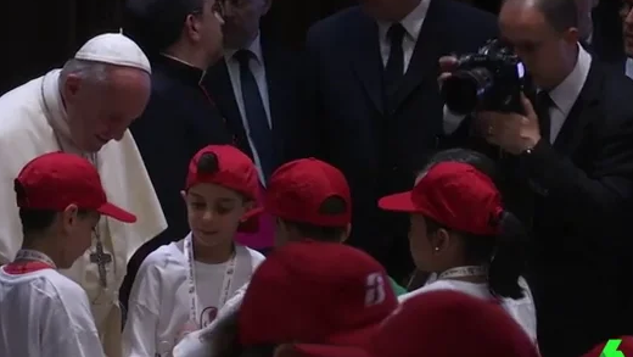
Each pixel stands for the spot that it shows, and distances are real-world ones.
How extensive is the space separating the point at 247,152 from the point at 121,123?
170 cm

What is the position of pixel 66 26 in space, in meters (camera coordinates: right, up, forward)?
(-0.69, 0.42, 8.50)

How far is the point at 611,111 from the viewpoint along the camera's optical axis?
621cm

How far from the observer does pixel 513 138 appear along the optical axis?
605 centimetres

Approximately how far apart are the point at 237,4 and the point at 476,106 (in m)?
2.04

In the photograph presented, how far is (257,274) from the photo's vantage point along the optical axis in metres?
3.65

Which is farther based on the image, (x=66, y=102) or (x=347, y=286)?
(x=66, y=102)

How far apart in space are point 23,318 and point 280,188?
2.60ft

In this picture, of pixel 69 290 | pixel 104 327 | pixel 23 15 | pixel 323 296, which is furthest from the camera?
pixel 23 15

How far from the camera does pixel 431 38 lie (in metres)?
6.95

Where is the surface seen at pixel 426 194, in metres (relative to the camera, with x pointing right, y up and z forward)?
(0.20, -0.03, 5.48)

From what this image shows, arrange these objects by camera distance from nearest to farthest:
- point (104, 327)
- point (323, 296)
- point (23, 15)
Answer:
point (323, 296)
point (104, 327)
point (23, 15)

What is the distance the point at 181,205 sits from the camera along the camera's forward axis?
22.9 feet

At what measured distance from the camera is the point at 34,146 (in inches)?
240

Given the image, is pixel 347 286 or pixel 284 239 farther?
pixel 284 239

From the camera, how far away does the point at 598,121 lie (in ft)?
20.3

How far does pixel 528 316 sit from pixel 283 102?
219 centimetres

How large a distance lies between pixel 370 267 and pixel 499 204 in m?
1.88

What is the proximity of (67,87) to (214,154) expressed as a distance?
338mm

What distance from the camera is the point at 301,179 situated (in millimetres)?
5852

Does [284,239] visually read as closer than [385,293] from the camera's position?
No

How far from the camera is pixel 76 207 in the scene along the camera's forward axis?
5.48 metres

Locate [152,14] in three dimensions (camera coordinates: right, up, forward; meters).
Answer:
(-0.37, 0.37, 6.99)
